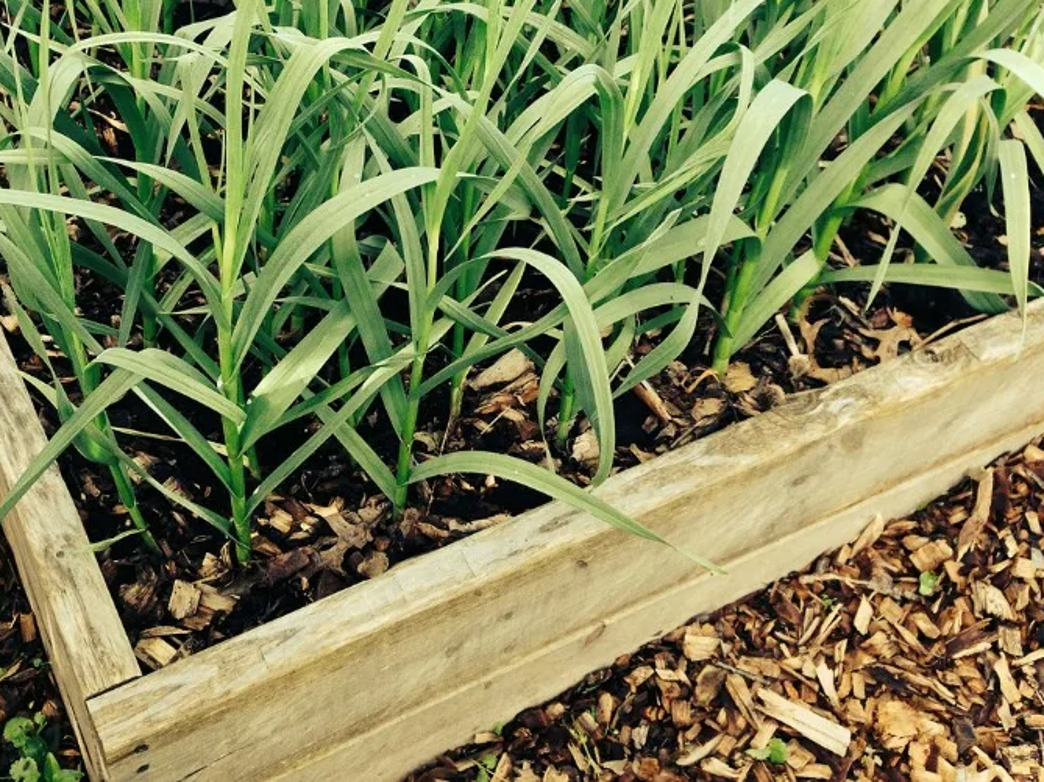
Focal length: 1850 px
What does the single wood chip at (807, 721) measure across in m?
Answer: 0.017 m
camera to the single wood chip at (807, 721) distance pls
Measure in m.
Answer: 1.146 m
how long is the single wood chip at (807, 721) actually, not in the image
Measure in m.
Answer: 0.065 m
